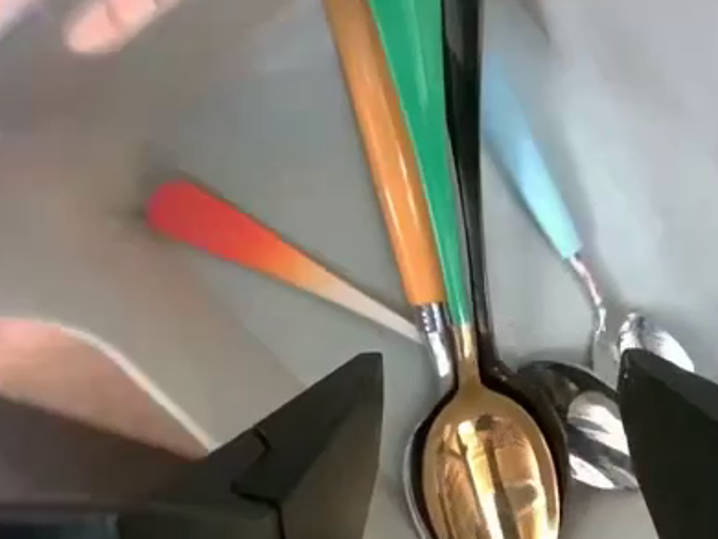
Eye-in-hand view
Which direction, right or left, do you sweep the red-to-orange handle seen at <232, 236> to get it farther from the gripper, as the camera sees it? left
For a person facing the camera, which one is on their right, the orange handle seen at <380, 153> or the pale blue handle seen at <521, 183>? the orange handle
If the green handle seen at <405, 45> were slid straight toward the pale blue handle seen at <521, 183>, would it move left or right across the image? right
On the horizontal interval spanning the centers of the red-to-orange handle seen at <232, 236> and the green handle seen at <405, 45>, which end, right or left, is the red-to-orange handle seen at <232, 236> at? left
A scan reads the image's pixels row by row starting from the bottom. Which does it reach first, the red-to-orange handle seen at <232, 236> or the gold spoon seen at <483, 484>? the gold spoon
